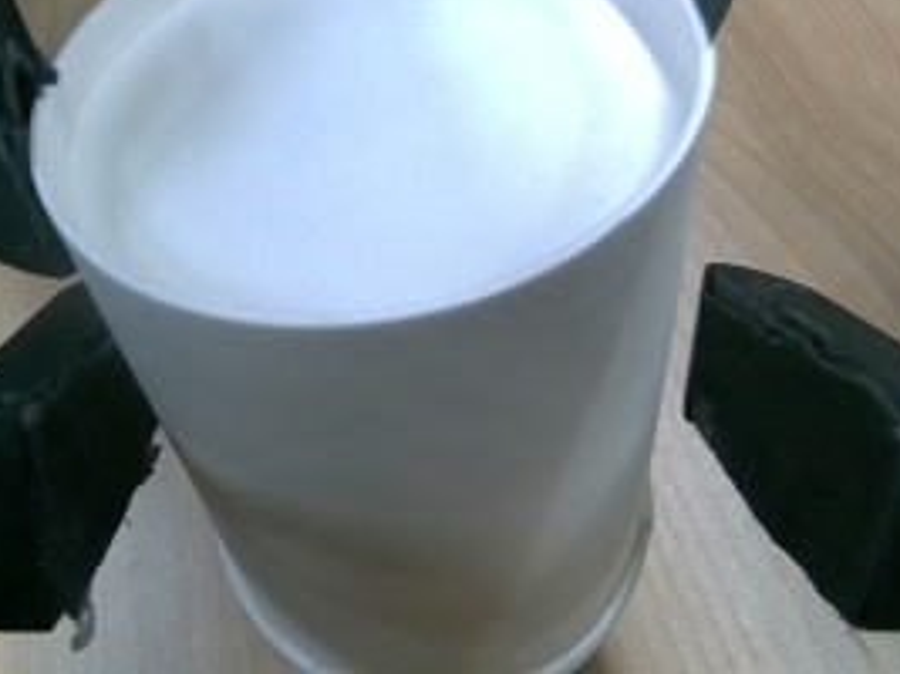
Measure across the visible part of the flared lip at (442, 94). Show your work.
Real size ≈ 5.9 cm
Edge pixels: (32, 157), (712, 53)
Size in pixels = √((712 - 32)² + (157 - 53)²) = 688 px
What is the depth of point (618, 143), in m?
0.062
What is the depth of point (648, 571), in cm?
15.4
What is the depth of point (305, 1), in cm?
7.6
